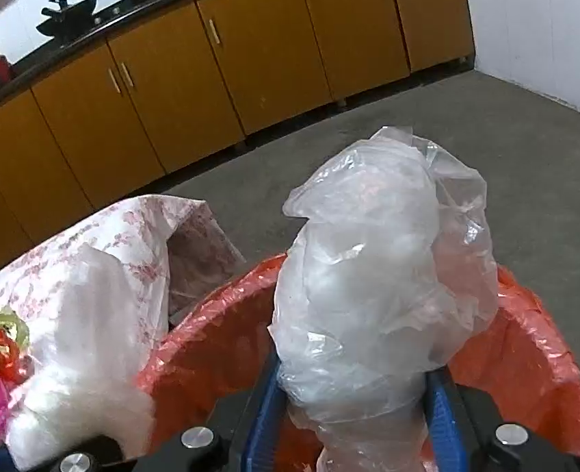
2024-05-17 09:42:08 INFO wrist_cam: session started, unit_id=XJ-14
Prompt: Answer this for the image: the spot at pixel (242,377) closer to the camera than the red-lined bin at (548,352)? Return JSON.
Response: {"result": false}

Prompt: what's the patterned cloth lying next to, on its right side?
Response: The patterned cloth is next to the red-lined bin.

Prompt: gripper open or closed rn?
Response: It's partly open, with the fingers apart and crumpled white plastic between them.

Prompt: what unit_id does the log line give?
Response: XJ-14

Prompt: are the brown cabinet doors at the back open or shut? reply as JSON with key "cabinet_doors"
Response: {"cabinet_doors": "shut"}

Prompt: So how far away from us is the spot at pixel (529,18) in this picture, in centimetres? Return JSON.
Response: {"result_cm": 130.9}

